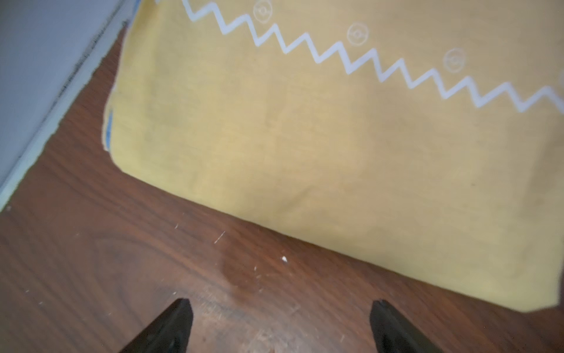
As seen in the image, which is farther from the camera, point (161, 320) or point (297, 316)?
point (297, 316)

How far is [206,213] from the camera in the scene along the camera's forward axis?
122mm

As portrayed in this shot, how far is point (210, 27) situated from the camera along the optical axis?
116 millimetres

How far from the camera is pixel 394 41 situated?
0.387 ft

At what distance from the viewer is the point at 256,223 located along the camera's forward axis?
0.122 metres

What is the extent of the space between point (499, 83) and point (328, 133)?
103mm

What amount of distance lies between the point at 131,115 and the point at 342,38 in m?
0.133

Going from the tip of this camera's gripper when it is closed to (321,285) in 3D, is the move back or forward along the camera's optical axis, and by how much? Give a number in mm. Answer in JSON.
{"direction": "forward", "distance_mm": 24}

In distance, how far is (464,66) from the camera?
0.381 ft

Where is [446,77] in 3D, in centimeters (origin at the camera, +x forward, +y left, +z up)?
(11.7, -9.8, 5.8)

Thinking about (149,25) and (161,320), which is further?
(149,25)

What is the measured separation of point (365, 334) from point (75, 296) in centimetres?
18.2

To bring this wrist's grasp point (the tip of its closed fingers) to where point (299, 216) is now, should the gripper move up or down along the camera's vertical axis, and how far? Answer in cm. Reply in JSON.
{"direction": "up", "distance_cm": 3.1}

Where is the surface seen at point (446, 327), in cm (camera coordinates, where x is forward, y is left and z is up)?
(11.7, -9.8, -8.1)

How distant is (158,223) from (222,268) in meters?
0.048

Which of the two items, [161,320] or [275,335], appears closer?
[161,320]

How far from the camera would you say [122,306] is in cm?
12.3

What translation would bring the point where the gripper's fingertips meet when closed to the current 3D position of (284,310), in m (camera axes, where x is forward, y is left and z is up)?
(0.024, -0.001, -0.022)

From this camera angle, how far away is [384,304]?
82 millimetres

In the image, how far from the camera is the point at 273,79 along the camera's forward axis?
0.119m

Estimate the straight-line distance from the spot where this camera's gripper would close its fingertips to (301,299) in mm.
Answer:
32

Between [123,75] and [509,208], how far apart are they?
23.3cm

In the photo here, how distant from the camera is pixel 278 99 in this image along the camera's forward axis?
11.9cm

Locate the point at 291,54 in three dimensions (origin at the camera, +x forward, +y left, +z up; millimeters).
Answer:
(119, -6, 72)

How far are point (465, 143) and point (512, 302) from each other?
0.086 m
